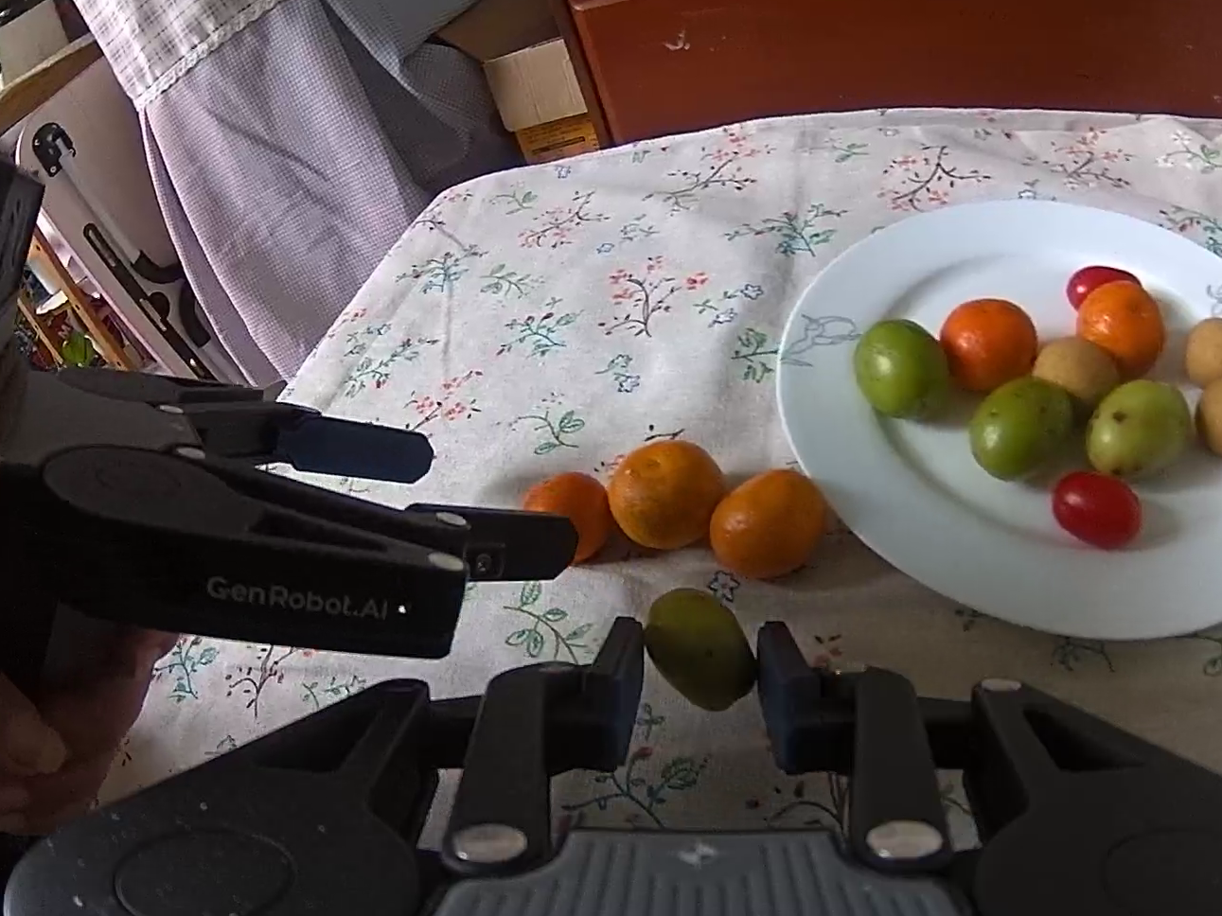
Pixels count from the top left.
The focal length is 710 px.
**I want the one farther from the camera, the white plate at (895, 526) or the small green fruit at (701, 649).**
the white plate

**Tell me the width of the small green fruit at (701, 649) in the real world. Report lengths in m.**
0.027 m

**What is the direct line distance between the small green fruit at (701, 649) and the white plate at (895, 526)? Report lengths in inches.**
3.1 in

